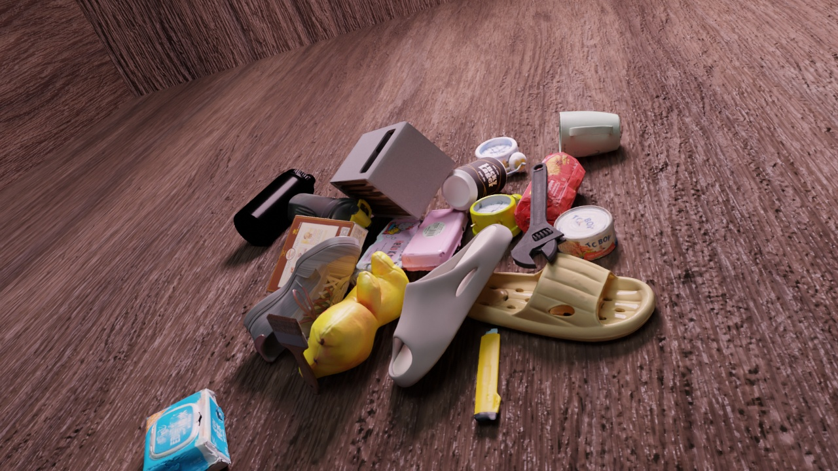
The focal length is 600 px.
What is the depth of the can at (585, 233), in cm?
88.2
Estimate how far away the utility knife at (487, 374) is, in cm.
73.3
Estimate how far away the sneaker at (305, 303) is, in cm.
87.4
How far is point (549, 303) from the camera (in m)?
0.739
